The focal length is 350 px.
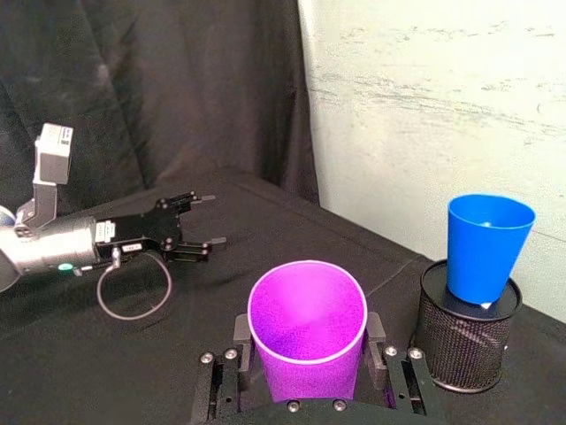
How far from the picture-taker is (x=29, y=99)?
0.681 metres

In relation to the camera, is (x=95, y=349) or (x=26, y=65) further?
(x=26, y=65)

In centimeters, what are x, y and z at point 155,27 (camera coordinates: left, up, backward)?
(27.4, 40.0, -74.5)

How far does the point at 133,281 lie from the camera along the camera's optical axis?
1.731ft

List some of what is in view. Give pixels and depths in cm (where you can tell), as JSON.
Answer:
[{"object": "purple cup", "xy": [306, 332]}, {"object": "blue cup", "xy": [486, 247], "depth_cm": 26.9}]

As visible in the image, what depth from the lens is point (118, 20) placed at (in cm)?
70.7

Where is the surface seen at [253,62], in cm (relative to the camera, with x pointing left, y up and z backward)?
(7.2, 37.9, -87.3)

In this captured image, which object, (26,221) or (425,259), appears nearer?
(26,221)

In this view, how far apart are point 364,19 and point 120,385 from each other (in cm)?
82.6

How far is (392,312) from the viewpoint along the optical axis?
42.9cm

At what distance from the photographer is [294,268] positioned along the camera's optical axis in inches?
6.82

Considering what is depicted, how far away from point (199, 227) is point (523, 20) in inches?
25.10

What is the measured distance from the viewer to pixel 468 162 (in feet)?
2.273

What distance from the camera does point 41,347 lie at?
42.6 cm

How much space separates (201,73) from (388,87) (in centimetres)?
43.7

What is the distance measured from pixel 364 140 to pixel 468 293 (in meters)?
0.661

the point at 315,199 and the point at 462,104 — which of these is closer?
the point at 462,104

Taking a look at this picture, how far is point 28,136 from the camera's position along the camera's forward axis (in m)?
0.705
